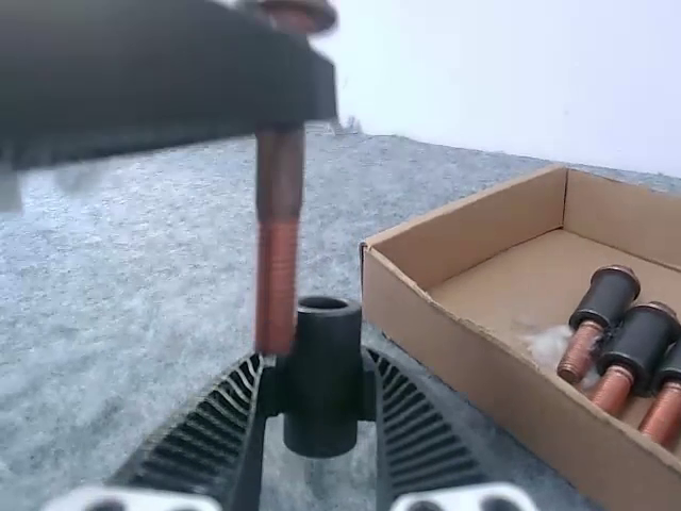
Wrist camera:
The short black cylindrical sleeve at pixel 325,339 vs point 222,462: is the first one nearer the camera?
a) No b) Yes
a) No
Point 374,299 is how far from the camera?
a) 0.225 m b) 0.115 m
a) 0.225 m
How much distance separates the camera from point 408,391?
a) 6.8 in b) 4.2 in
b) 4.2 in
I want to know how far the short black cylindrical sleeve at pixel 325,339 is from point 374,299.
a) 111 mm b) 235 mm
a) 111 mm
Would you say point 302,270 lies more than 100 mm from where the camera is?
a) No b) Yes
b) Yes
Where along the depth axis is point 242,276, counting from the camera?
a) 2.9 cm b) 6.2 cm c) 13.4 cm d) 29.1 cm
d) 29.1 cm
